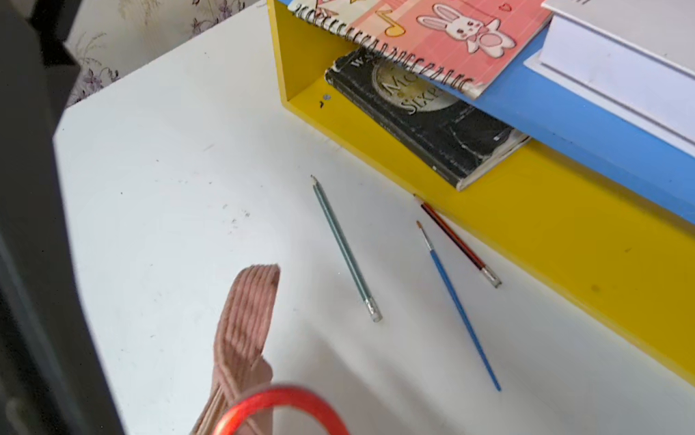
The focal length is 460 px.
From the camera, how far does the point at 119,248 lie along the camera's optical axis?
0.444 metres

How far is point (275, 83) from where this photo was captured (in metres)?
0.587

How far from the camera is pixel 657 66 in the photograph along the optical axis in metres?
0.305

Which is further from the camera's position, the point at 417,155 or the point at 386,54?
the point at 417,155

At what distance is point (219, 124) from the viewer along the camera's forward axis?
0.546m

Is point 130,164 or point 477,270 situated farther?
point 130,164

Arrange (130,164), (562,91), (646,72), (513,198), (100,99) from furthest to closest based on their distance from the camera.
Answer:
(100,99) > (130,164) > (513,198) > (562,91) > (646,72)

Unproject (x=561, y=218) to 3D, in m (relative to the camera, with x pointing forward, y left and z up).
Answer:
(0.449, -0.200, -0.002)

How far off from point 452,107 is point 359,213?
0.151 meters

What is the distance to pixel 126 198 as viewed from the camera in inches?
18.93

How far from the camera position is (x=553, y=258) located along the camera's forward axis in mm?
425

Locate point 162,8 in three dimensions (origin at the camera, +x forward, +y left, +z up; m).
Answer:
(0.652, 0.267, 0.279)

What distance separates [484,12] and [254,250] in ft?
0.921

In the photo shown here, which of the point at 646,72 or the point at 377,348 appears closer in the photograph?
the point at 646,72

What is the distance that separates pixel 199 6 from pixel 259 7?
3.67 inches

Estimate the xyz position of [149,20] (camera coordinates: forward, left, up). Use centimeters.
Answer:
(64.7, 28.5, 26.2)

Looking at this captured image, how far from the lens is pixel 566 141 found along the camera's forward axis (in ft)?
1.065

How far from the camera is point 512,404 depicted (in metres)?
0.360

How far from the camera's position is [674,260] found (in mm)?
422

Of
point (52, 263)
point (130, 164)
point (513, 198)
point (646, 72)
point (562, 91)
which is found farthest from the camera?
point (130, 164)

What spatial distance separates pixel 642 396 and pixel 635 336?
43 millimetres

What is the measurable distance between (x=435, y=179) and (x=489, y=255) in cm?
9.1

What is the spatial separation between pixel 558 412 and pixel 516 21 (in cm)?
28.7
